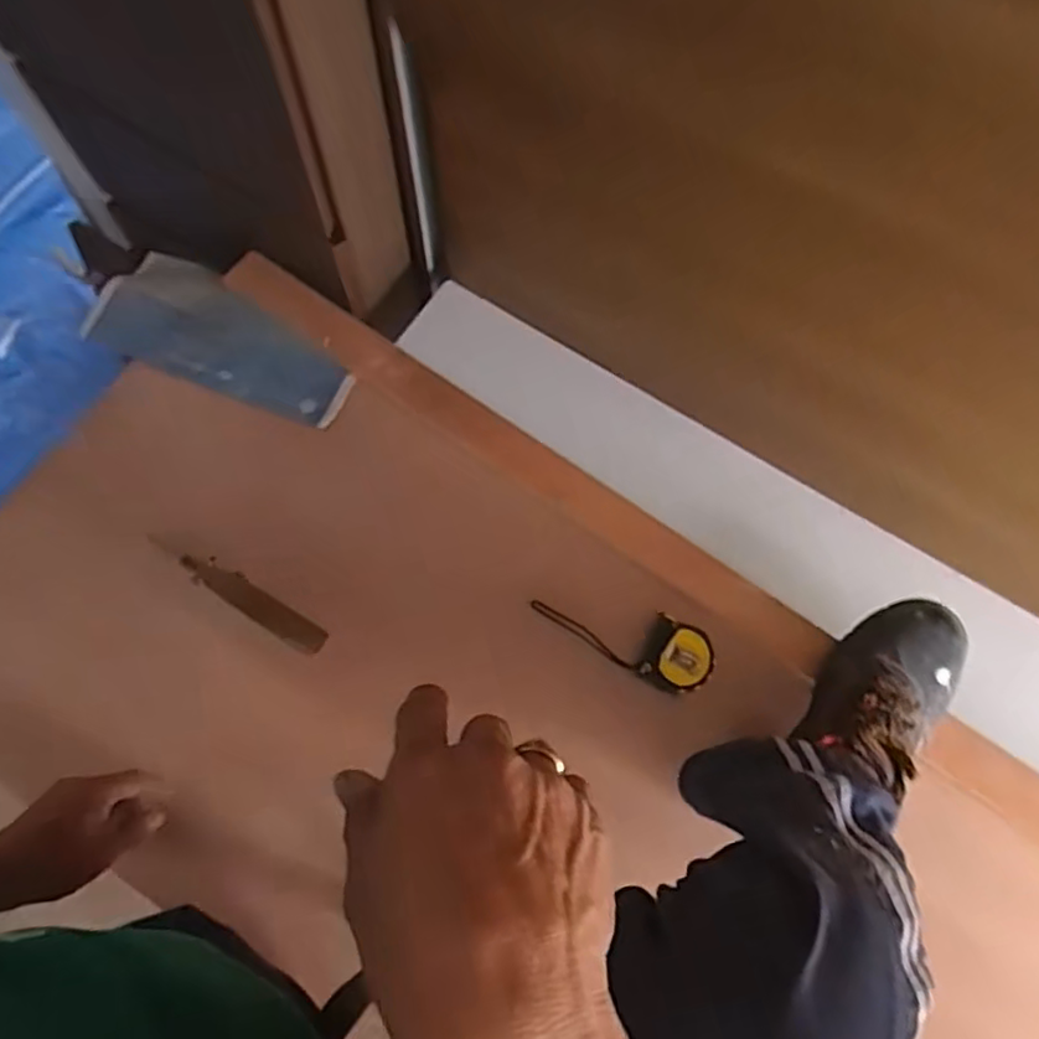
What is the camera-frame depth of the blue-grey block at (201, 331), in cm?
83.9
